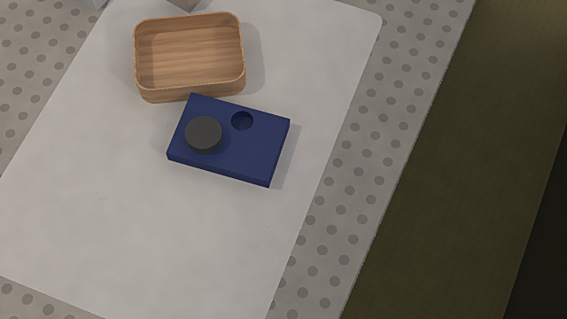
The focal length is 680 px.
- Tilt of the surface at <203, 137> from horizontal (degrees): 0 degrees
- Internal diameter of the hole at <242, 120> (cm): 2.5 centimeters
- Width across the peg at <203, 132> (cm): 4.0 centimeters
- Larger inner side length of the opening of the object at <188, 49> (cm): 12.3 centimeters
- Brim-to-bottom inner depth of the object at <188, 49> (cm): 2.8 centimeters
